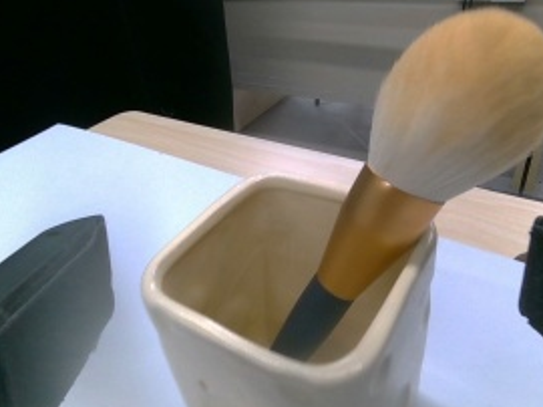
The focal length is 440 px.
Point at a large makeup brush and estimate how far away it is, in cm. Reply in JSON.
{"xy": [471, 87], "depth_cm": 10.9}
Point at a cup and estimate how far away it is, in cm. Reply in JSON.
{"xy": [232, 270], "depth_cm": 18.6}
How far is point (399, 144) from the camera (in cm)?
12.2
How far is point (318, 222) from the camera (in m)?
0.183
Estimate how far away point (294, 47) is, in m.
1.540
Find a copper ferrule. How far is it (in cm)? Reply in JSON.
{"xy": [385, 218], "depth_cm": 13.5}
